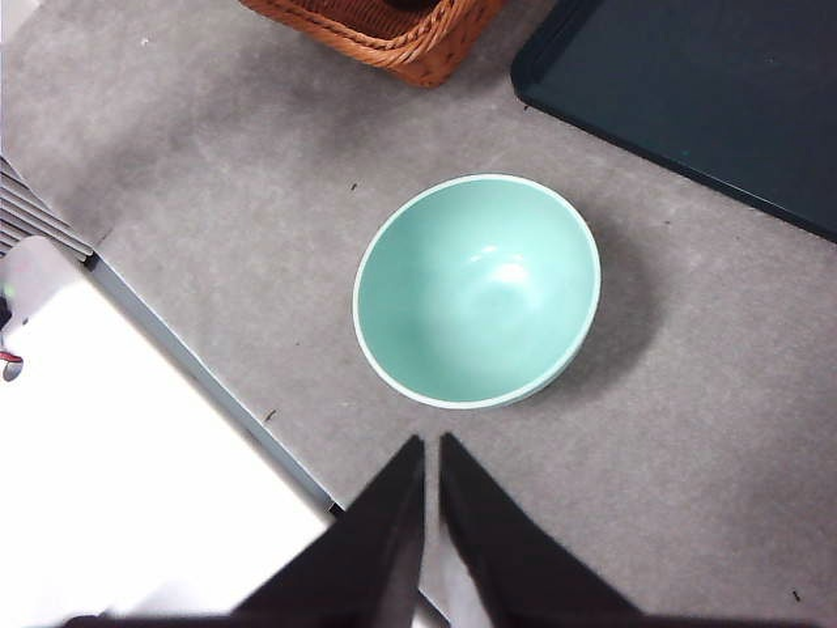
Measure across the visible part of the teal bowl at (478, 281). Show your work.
True span ≈ 12.2 cm
Edge pixels: (355, 291), (598, 291)
Span in the image = 598 − 355 = 243 px
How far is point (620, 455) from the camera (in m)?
0.28
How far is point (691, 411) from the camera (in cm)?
27.7
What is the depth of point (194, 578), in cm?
32.6
